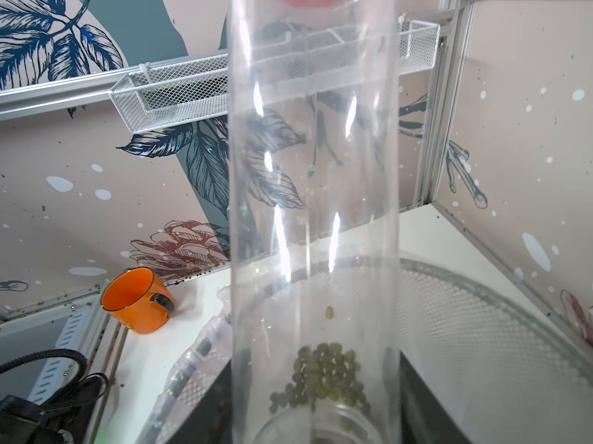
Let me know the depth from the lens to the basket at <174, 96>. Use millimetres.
376 millimetres
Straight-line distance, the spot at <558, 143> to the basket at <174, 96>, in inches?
22.2 inches
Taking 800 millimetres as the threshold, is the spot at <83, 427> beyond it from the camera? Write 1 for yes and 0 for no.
0
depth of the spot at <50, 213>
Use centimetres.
50.0 centimetres
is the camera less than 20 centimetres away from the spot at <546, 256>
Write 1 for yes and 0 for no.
0
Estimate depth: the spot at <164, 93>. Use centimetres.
37.1 centimetres
